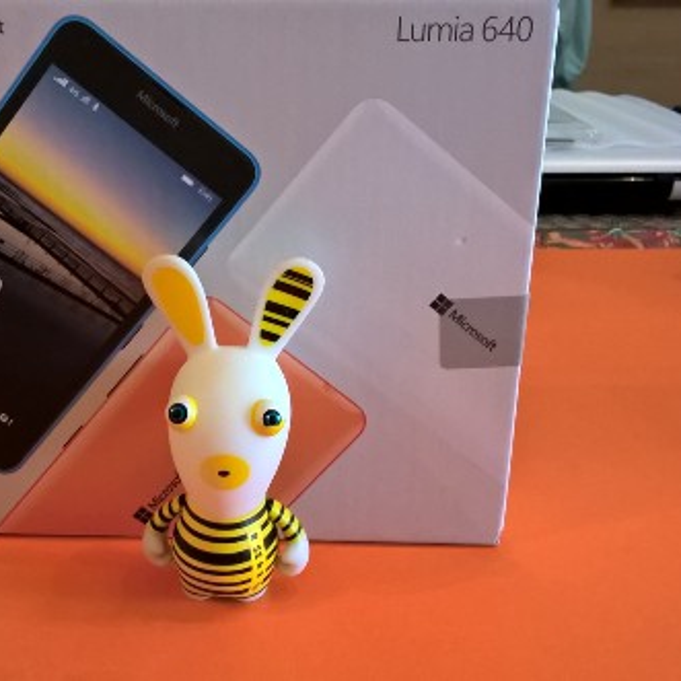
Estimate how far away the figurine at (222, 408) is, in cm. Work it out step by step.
Edges: (195, 271), (184, 589)
Actual size ≈ 8.1 cm
Apparent size = √((195 - 184)² + (589 - 271)²) = 318 px
Focal length ≈ 990 px
Distance from the camera = focal length · actual size / apparent size = 990 · 8.1 / 318 = 25.2 cm
